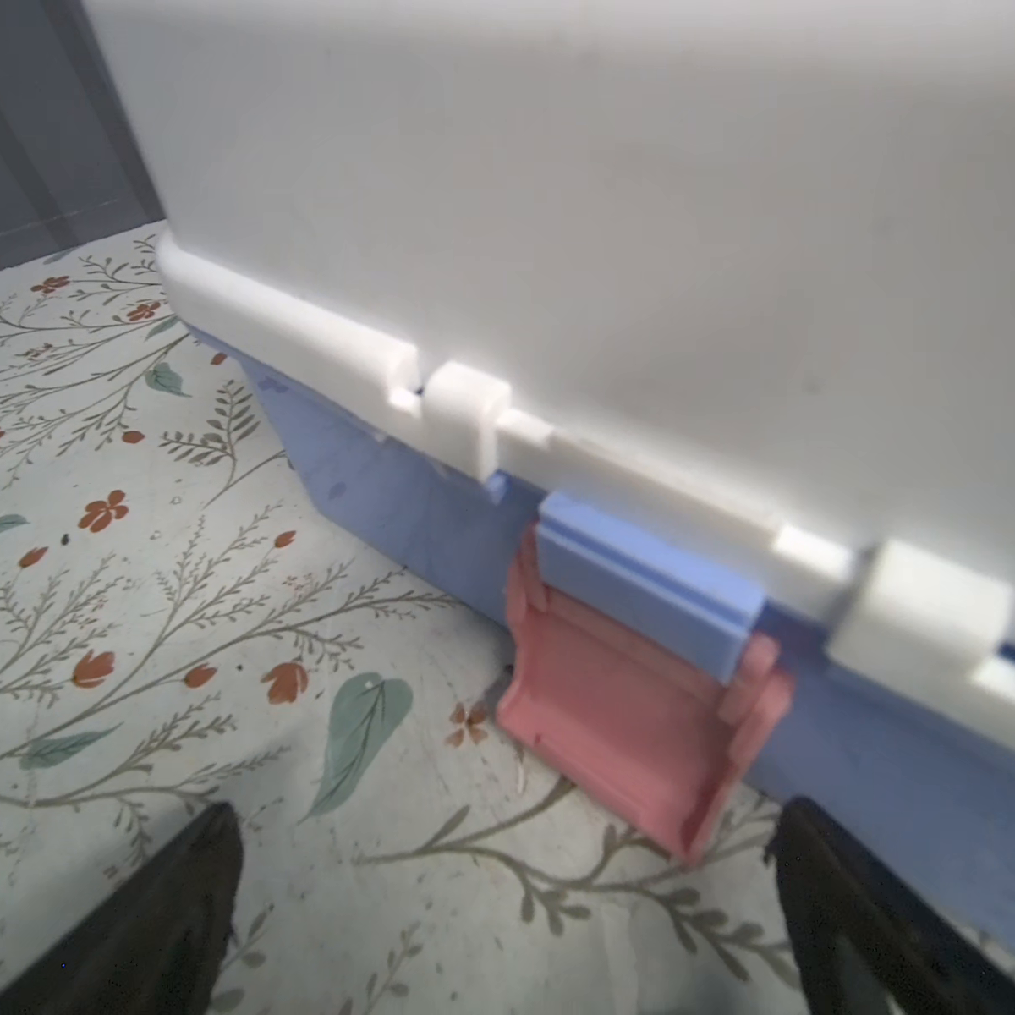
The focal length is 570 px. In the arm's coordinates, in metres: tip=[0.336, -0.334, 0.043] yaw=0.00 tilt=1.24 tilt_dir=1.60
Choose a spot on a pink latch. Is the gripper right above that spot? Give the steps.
Pink latch: at (611, 706)
Going straight down, the gripper lands at: (516, 886)
Error right in the image: about 0.021 m
Error up in the image: about 0.021 m
Image right, in the arm's axes = (cos(yaw), sin(yaw)) = (cos(0.00), sin(0.00)) = (1.000, 0.000)
Image up, in the arm's axes = (-sin(yaw), cos(yaw)) = (0.000, 1.000)
Move = error right * image right + error up * image up = 0.021 * (1.000, 0.000) + 0.021 * (0.000, 1.000) = (0.021, 0.021) m
Target = tip + move = (0.336, -0.334) + (0.021, 0.021) = (0.357, -0.313) m
Distance to move = sqrt(0.021^2 + 0.021^2) = 0.030 m
Lined up (within 0.02 m)? 0.030 >= 0.02, so no
